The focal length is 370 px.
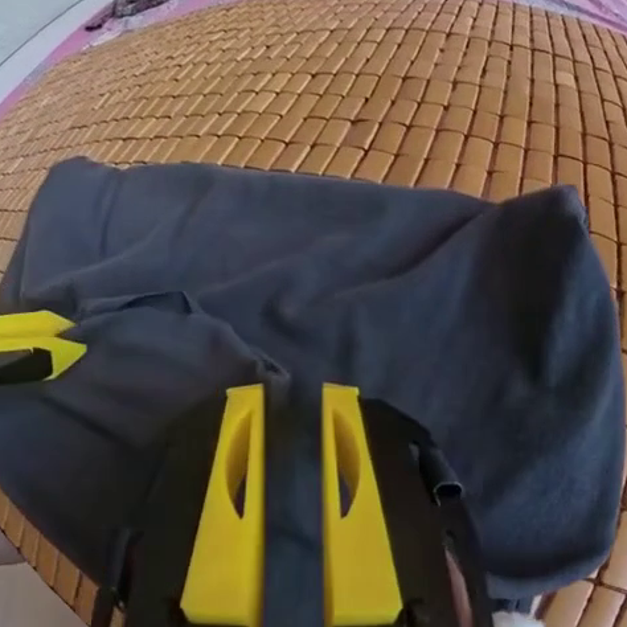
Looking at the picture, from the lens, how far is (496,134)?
36.4 centimetres

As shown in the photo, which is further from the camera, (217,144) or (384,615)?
(217,144)

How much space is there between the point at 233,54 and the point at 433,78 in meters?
0.361

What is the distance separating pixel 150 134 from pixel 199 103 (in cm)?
8.7

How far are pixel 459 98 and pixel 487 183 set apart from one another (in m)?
0.152

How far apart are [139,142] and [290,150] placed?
0.258m

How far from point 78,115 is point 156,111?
27.8 centimetres

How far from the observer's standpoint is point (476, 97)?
398mm

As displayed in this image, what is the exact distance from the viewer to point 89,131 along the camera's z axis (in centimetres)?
57.9

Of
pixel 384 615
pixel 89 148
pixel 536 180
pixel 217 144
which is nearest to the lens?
pixel 384 615

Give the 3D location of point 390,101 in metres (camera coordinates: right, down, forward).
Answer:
(0.096, -0.264, 0.423)

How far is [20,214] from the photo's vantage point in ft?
1.651

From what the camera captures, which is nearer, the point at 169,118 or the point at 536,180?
the point at 536,180

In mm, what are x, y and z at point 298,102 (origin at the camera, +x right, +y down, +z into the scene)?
(-17, -280, 457)

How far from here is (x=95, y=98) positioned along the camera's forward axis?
661 mm

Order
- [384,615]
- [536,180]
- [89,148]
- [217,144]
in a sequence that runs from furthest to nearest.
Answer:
[89,148] → [217,144] → [536,180] → [384,615]

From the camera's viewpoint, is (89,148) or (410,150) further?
(89,148)

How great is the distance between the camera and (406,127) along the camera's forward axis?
1.297 ft

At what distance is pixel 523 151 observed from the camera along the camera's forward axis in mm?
342

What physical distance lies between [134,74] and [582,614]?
1.031m

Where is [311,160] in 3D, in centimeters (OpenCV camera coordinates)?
(-0.1, -16.6, 39.2)

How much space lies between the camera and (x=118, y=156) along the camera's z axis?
0.495m

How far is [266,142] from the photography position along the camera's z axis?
1.397ft
